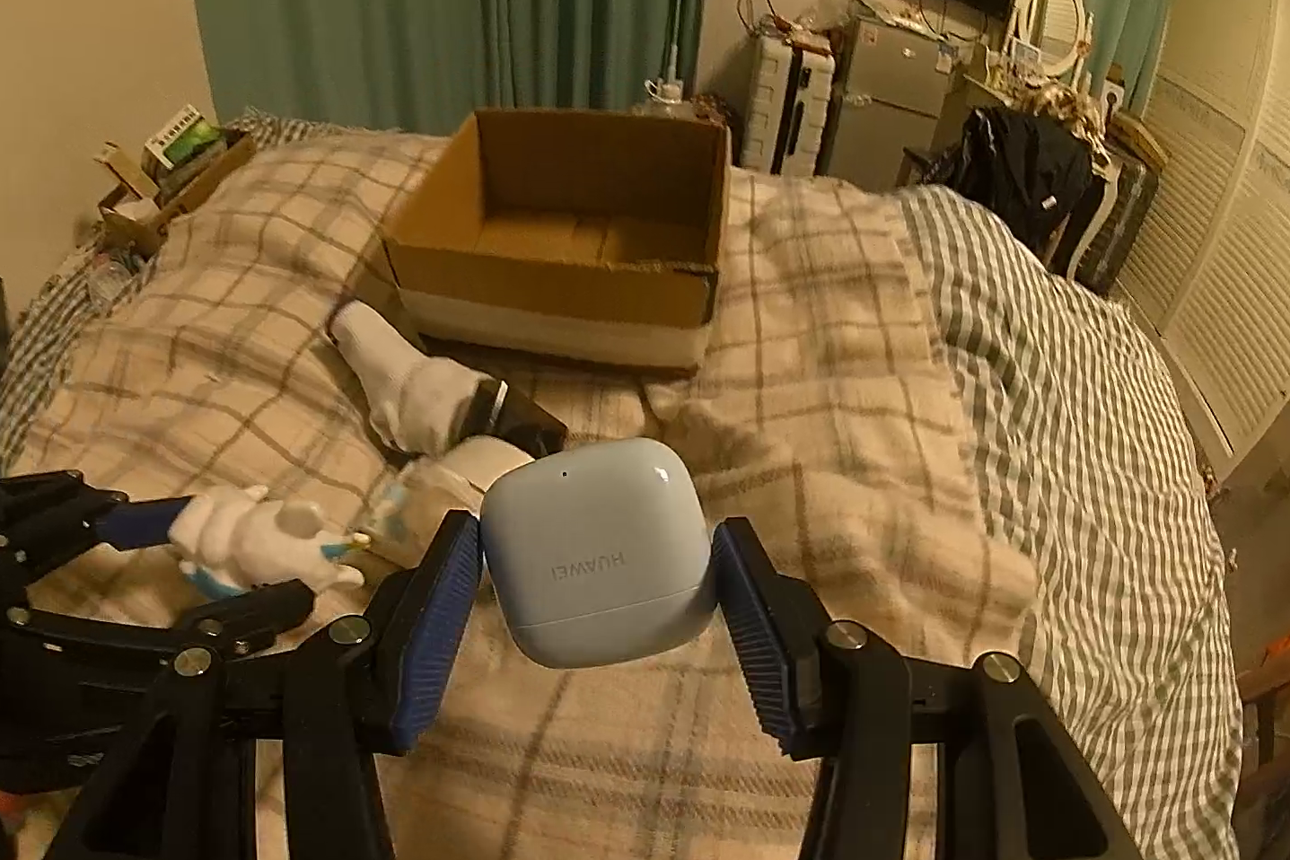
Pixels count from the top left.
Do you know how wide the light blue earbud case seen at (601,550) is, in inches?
Around 1.8 in, I'd say.
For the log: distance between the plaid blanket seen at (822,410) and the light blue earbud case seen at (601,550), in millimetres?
Best guess: 244 mm.
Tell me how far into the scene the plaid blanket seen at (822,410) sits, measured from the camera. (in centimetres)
The camera is 30.8 cm from the plaid blanket seen at (822,410).
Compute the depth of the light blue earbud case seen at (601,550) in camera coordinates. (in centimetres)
I'd estimate 10.3 cm.
